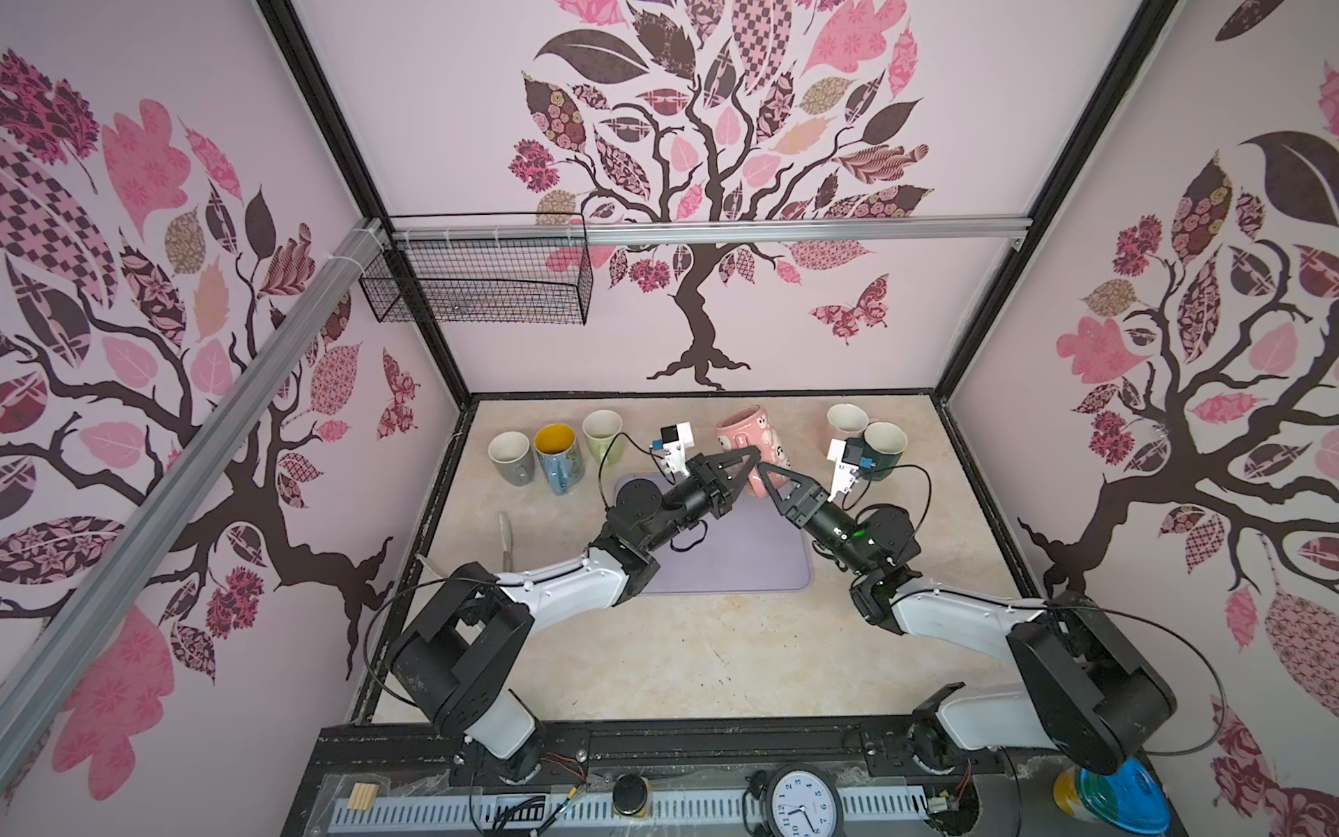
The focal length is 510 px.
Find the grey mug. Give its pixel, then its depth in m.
(510, 450), 1.028 m
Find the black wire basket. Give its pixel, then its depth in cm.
(493, 269), 96.9 cm
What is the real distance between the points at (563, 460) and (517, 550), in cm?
19.7
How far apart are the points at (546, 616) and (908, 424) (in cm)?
96.0
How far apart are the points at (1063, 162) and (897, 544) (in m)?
0.735
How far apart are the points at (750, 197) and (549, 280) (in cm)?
39.9
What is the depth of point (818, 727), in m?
0.792
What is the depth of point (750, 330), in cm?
116.2
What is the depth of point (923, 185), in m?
0.902
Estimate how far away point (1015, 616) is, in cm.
49.6
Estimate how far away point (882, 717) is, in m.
0.812
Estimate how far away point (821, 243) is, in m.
0.993
